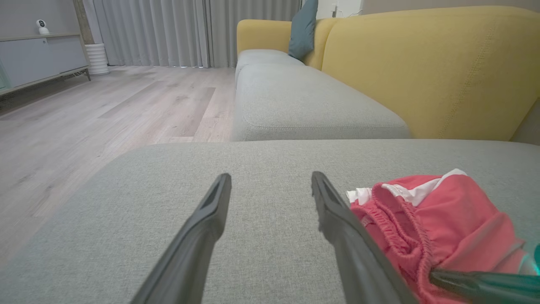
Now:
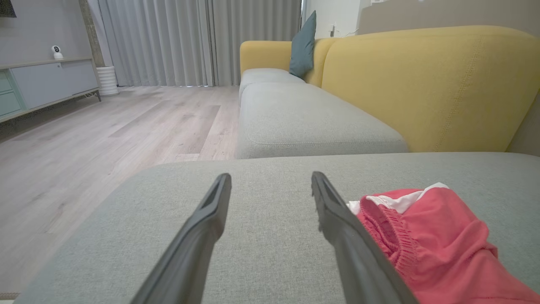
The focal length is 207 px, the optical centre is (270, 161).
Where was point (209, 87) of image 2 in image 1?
[204, 68]
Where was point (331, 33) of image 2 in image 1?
[333, 14]
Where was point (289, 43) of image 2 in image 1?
[289, 23]
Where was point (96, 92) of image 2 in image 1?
[85, 71]
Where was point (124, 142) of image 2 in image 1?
[114, 123]
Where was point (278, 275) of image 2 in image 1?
[277, 269]
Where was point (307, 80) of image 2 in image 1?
[306, 62]
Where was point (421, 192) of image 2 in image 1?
[438, 180]
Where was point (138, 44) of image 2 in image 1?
[129, 20]
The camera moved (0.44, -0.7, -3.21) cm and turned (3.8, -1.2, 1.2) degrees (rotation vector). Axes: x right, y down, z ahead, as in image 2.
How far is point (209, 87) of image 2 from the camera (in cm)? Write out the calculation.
Match in image 1: (204, 68)
Lens distortion: small
With the camera's turn undone = (204, 68) rotated by (-3.8, 1.2, -1.2) degrees = (209, 86)
Shift in y = 86 - 87 = -1 px, too small to triangulate
Depth ≈ 337.7 cm
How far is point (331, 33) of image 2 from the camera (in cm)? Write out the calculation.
Match in image 1: (333, 14)
Lens distortion: small
With the camera's turn undone = (333, 14) rotated by (-3.8, 1.2, -1.2) degrees = (332, 32)
Shift in x = 332 - 331 = 1 px, too small to triangulate
Depth ≈ 210.8 cm
